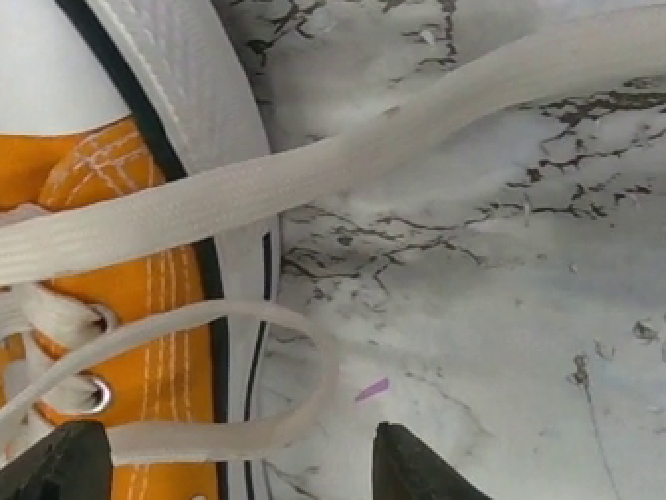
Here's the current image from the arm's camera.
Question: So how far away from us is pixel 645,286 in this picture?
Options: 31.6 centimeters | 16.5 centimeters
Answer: 16.5 centimeters

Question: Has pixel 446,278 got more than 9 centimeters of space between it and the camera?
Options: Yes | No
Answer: Yes

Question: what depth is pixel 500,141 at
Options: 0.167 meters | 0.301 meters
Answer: 0.167 meters

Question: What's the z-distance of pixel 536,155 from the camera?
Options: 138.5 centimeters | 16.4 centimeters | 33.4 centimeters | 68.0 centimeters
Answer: 16.4 centimeters

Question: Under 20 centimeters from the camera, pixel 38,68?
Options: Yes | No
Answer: Yes

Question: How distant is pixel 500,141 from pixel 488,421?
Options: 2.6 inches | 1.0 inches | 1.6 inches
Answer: 2.6 inches

